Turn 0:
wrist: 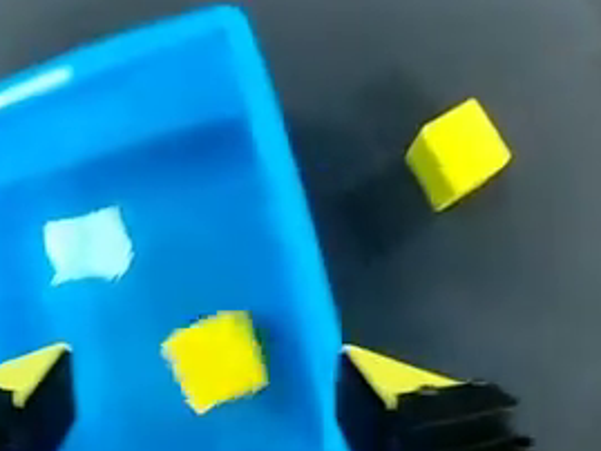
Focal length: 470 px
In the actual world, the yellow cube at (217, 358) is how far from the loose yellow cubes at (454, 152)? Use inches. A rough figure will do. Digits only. 5
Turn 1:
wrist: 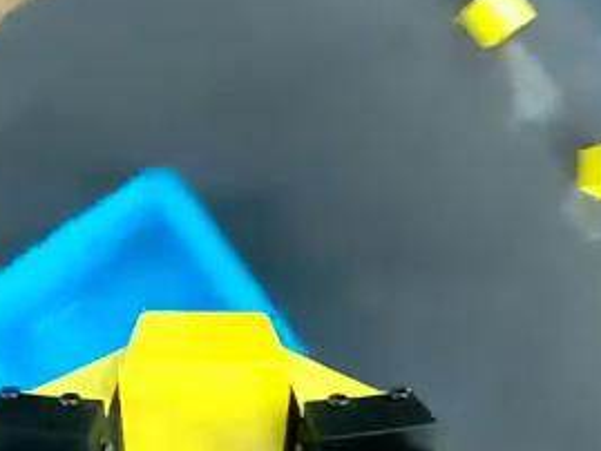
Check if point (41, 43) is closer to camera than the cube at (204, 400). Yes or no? no
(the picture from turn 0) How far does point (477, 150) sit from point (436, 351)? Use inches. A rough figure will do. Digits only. 3
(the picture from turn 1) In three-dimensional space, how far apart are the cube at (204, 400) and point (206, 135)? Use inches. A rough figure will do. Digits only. 8
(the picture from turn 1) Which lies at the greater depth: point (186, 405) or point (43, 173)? point (43, 173)
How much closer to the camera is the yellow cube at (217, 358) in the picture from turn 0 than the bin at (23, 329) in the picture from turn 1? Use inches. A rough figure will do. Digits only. 3
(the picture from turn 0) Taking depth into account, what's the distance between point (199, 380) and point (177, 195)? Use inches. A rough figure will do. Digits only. 3
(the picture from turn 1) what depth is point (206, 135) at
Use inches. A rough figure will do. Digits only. 10
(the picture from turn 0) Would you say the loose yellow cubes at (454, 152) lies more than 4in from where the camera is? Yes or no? yes
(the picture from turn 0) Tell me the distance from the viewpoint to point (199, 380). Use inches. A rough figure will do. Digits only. 7
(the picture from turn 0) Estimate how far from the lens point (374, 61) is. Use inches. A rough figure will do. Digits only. 9
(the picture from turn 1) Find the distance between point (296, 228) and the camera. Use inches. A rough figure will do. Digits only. 11
